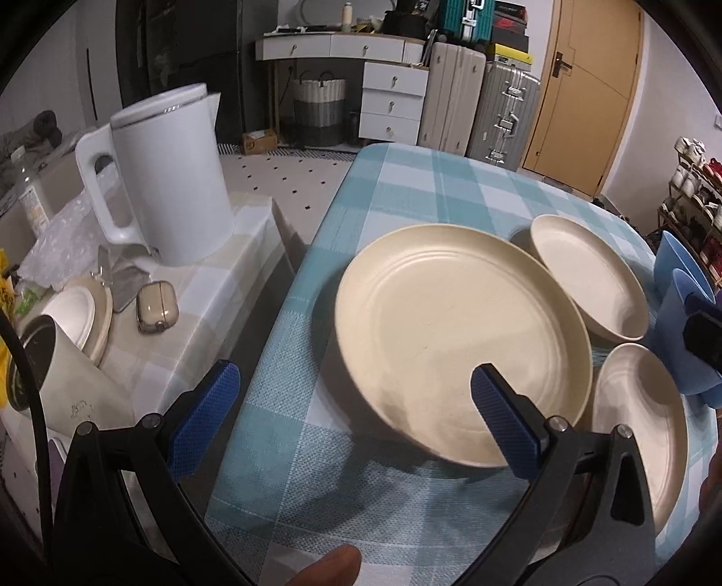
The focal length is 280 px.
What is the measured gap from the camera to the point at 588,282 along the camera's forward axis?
0.913ft

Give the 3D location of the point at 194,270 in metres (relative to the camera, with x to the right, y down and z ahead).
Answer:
(-0.247, -0.016, 0.380)

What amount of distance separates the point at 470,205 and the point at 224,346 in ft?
1.401

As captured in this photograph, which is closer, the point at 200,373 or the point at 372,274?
the point at 372,274

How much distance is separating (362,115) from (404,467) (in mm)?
1982

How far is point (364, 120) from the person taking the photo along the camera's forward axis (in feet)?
5.590

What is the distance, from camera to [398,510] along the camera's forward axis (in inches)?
4.92

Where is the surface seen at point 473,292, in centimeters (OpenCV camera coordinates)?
(11.2, 1.1, 24.4)

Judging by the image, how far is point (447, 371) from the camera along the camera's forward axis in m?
0.194

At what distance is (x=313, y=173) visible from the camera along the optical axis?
161.4 cm

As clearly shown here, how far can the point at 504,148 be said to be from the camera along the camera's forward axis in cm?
156.0

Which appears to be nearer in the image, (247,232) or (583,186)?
(247,232)

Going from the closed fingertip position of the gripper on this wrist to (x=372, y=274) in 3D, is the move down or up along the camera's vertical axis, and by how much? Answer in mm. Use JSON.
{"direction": "up", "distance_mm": 40}

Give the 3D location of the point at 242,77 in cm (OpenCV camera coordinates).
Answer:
(-79.1, -145.4, 147.4)

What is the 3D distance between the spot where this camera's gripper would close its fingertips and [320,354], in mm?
78

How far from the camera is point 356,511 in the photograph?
0.124 meters

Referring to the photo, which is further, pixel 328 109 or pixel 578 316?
pixel 328 109

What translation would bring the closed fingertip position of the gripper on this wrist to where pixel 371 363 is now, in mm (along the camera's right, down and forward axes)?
(12, 22, 55)

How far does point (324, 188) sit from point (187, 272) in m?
1.222

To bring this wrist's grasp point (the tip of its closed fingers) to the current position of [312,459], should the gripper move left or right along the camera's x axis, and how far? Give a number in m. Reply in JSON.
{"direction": "left", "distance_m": 0.025}

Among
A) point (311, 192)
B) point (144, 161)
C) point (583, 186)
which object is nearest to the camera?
point (144, 161)

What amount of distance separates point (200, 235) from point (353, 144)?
72.99 inches

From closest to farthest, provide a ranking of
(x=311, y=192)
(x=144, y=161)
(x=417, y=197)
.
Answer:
(x=144, y=161) < (x=417, y=197) < (x=311, y=192)

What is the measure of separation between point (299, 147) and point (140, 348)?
1989mm

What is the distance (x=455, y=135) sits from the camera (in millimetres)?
1601

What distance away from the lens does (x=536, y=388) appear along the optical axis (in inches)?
7.15

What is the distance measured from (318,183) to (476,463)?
157.7 centimetres
